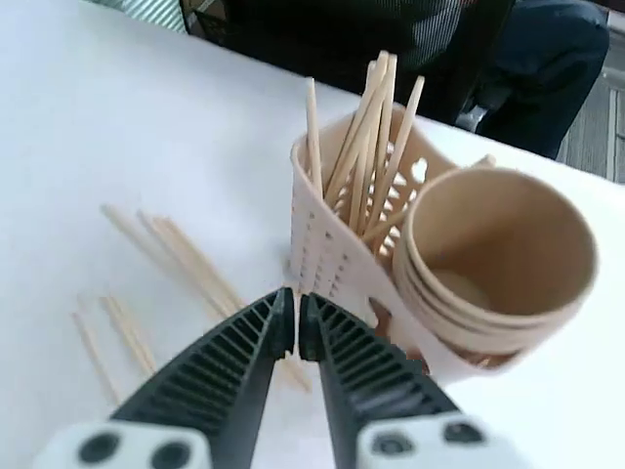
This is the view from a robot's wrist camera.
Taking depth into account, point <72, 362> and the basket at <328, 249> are 210 millimetres apart.
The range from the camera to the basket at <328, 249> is 232 millimetres.
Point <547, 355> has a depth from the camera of 352 millimetres.
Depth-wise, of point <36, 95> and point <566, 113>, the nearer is point <36, 95>.
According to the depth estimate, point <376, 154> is 251 millimetres from the camera.
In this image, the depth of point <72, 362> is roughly 309 millimetres.
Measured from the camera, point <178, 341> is 322 millimetres away.
